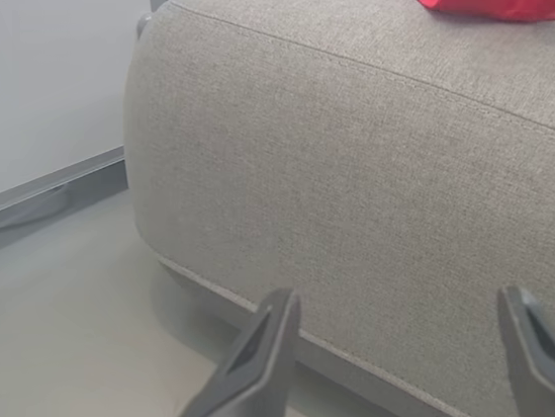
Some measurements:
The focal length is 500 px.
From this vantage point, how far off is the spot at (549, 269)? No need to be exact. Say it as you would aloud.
two hundred forty-nine millimetres

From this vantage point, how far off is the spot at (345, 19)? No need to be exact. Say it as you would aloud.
three hundred forty millimetres

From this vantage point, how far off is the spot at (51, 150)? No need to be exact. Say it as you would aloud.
six hundred ninety-eight millimetres

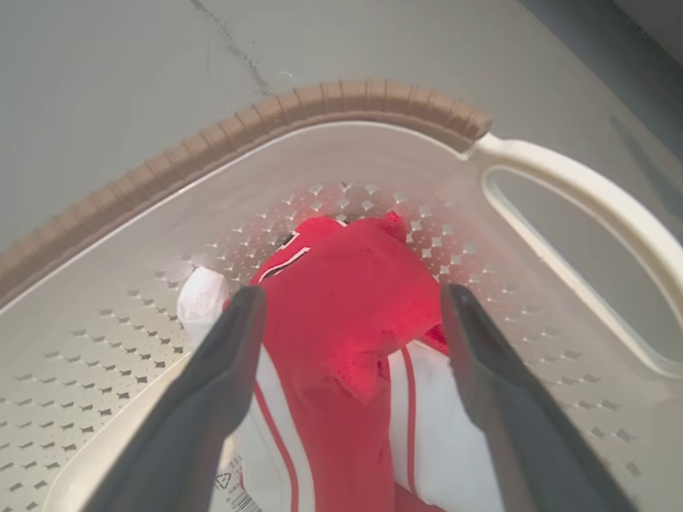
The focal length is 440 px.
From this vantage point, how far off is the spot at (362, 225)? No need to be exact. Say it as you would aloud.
two hundred two millimetres

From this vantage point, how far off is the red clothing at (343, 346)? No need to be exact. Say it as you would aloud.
one hundred seventy-seven millimetres

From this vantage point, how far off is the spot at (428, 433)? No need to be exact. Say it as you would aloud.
two hundred nineteen millimetres

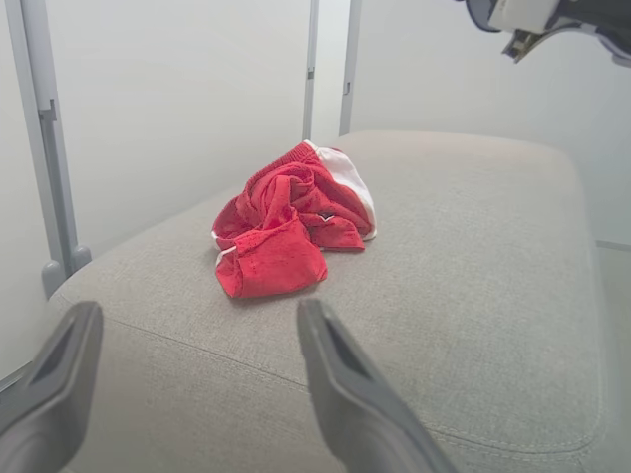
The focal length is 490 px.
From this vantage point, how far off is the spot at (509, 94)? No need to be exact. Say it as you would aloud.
one thousand four hundred twenty millimetres

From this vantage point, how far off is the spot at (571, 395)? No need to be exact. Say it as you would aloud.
three hundred eighty-four millimetres

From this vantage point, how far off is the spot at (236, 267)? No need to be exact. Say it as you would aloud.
four hundred thirty-four millimetres

